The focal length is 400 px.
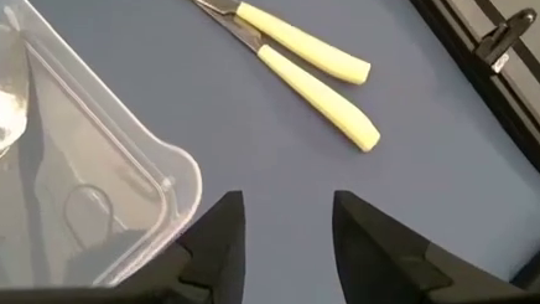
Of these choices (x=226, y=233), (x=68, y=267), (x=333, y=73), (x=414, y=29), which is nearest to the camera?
(x=226, y=233)

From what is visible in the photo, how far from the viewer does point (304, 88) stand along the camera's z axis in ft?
0.977

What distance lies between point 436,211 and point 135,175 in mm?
220

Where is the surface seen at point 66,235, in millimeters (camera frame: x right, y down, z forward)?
(-121, 49, 234)

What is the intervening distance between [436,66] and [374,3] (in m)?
0.075

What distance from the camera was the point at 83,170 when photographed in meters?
0.247

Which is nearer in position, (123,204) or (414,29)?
(123,204)

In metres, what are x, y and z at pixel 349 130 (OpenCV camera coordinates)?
(0.058, -0.015, 0.296)

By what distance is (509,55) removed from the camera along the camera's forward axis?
13.77 inches

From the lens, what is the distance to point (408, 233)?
0.081 meters

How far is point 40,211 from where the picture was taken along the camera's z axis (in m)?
0.233

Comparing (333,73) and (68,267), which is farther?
(333,73)

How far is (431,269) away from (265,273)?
8.08 inches

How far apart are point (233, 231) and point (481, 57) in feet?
1.066

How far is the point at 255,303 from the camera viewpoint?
0.254 metres

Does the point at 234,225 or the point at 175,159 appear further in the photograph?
the point at 175,159

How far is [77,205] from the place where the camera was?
24.0 cm

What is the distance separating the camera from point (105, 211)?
0.800ft

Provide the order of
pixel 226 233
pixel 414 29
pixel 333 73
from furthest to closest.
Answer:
pixel 414 29, pixel 333 73, pixel 226 233

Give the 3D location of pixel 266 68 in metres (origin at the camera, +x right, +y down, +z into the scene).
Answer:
(-0.003, -0.062, 0.302)

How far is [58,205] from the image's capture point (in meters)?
0.237

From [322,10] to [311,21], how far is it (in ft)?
0.052

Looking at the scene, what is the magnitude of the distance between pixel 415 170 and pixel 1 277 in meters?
0.284
